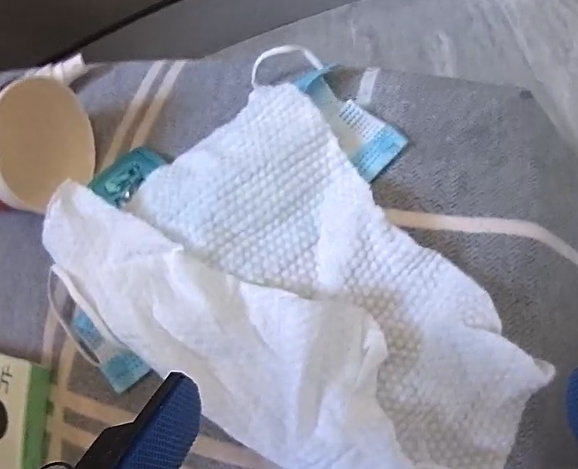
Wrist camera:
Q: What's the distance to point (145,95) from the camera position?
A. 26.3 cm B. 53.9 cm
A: A. 26.3 cm
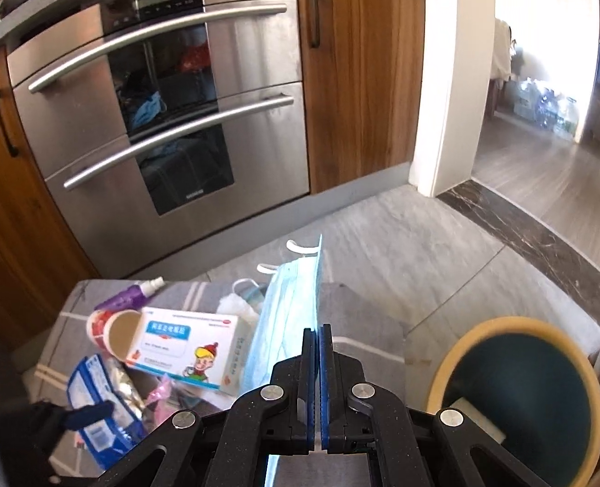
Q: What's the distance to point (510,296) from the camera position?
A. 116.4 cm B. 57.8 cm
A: B. 57.8 cm
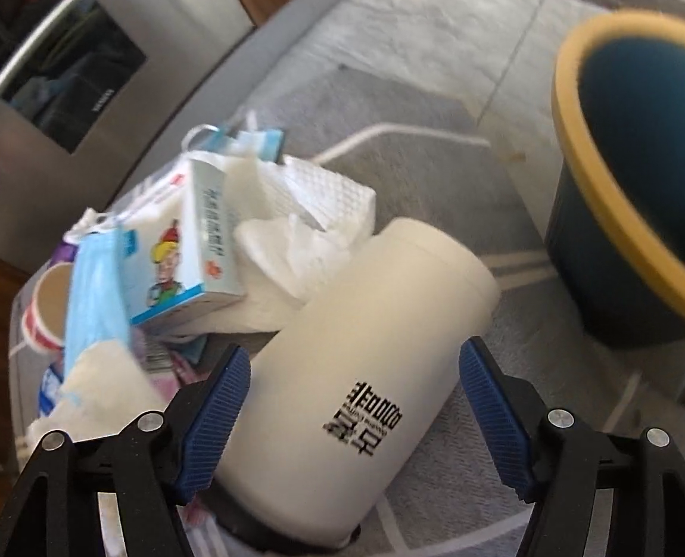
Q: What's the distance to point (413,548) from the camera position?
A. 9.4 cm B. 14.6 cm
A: B. 14.6 cm
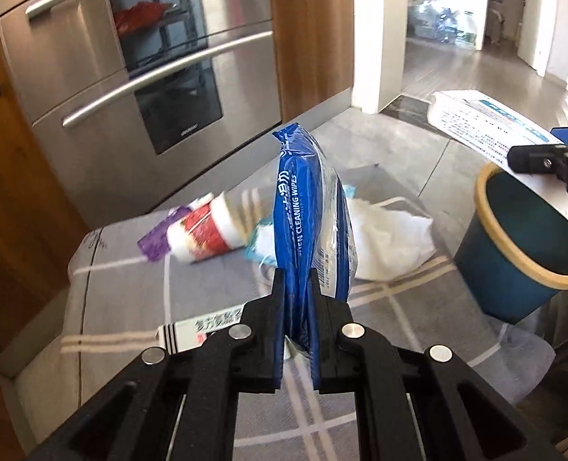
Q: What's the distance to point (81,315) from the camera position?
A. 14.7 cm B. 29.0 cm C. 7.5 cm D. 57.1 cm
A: B. 29.0 cm
